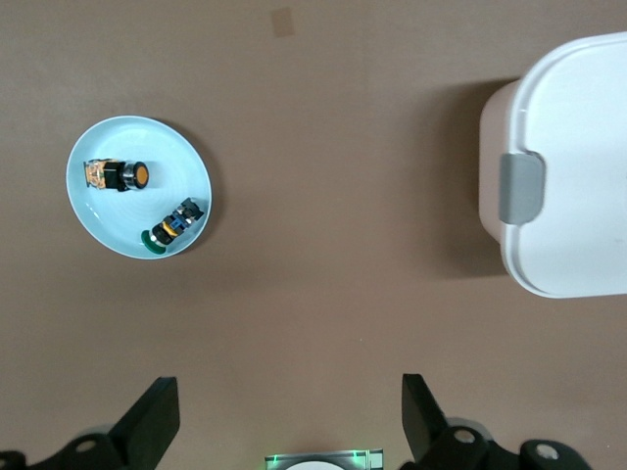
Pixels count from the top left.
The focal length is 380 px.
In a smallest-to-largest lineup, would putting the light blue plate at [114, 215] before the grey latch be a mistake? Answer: Yes
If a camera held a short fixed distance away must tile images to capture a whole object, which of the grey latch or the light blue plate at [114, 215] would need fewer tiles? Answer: The grey latch
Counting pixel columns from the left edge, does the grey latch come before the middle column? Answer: No
